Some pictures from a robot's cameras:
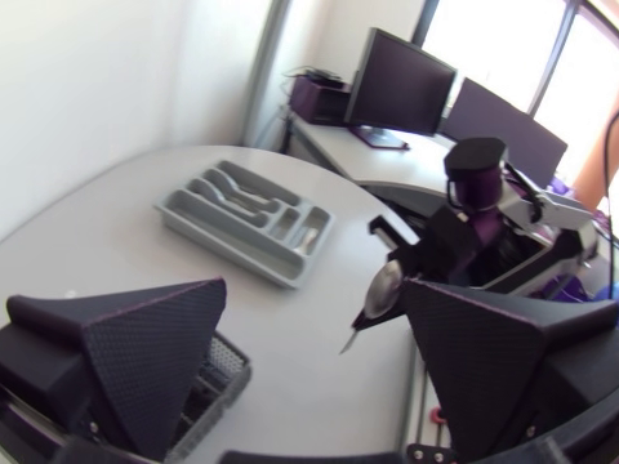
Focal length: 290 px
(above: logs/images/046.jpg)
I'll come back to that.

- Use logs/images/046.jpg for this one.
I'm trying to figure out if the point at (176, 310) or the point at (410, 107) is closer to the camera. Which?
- The point at (176, 310), it seems.
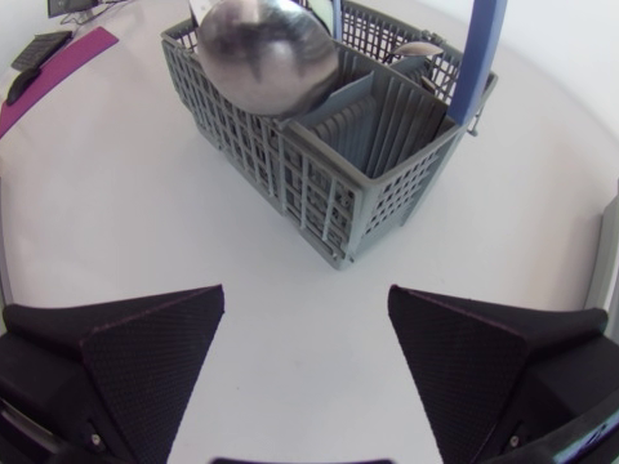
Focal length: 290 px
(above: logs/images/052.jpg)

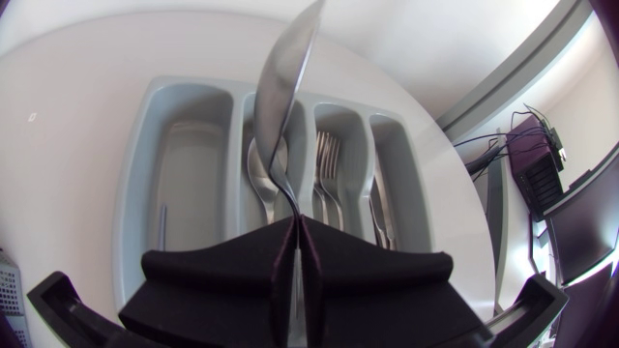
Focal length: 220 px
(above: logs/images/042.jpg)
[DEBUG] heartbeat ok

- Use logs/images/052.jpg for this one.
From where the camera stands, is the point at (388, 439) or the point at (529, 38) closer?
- The point at (388, 439) sits closer.
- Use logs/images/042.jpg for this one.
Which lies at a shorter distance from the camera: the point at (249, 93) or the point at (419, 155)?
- The point at (249, 93), by the look of it.
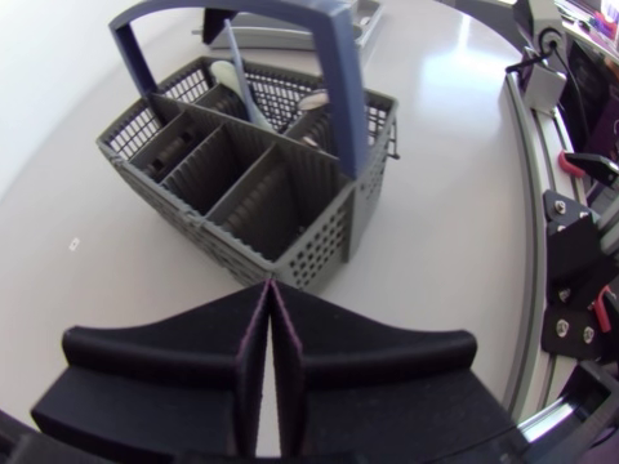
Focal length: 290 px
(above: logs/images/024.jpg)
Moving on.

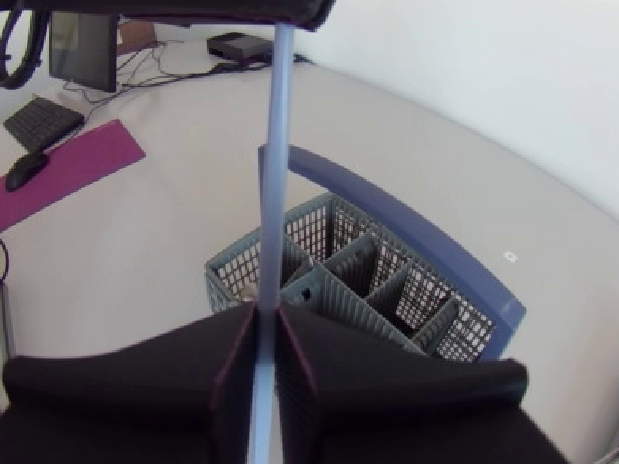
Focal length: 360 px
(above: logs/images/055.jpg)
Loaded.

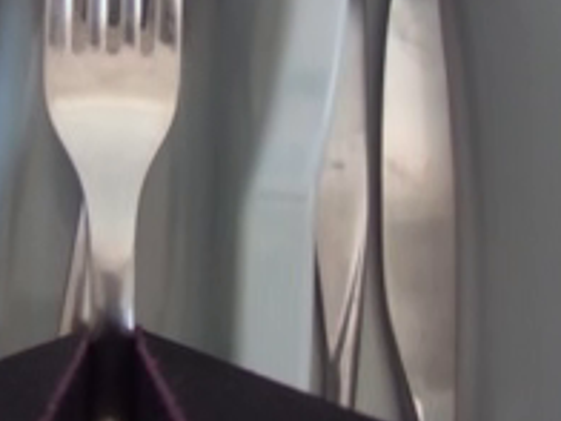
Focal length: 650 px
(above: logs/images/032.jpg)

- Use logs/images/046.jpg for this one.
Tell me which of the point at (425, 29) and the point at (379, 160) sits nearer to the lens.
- The point at (379, 160).
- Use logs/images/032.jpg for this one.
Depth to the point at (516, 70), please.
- It's roughly 0.5 feet from the lens.
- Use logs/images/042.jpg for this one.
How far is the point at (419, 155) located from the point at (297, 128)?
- Just about 0.8 feet.
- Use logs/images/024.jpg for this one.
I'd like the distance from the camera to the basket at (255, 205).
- It's 0.7 feet away.
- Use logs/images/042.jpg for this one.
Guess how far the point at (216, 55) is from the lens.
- I'd estimate 0.9 feet.
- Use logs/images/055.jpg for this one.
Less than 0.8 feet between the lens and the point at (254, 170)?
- nope
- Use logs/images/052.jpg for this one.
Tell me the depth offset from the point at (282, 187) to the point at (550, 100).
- 0.6 feet farther.
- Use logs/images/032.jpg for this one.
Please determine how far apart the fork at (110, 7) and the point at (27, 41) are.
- It's about 0.1 feet.
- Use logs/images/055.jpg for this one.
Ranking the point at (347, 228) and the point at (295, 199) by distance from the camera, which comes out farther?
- Farther: the point at (295, 199)
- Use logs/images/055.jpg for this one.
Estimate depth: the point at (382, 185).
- I'd estimate 1.8 feet.
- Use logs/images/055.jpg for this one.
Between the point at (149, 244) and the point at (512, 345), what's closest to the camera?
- Pretty sure it's the point at (512, 345).
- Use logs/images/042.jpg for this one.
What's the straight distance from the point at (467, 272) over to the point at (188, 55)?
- Close to 1.8 feet.
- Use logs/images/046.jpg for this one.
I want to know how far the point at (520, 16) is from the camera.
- I'd say 4.5 feet.
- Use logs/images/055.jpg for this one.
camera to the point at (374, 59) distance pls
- Maybe 2.6 feet.
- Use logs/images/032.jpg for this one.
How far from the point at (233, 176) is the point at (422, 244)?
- They're about 0.2 feet apart.
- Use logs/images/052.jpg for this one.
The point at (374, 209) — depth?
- Approximately 0.5 feet.
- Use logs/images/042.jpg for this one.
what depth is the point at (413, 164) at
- It's about 0.8 feet away.
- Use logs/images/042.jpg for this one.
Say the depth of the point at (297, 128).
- I'd estimate 0.7 feet.
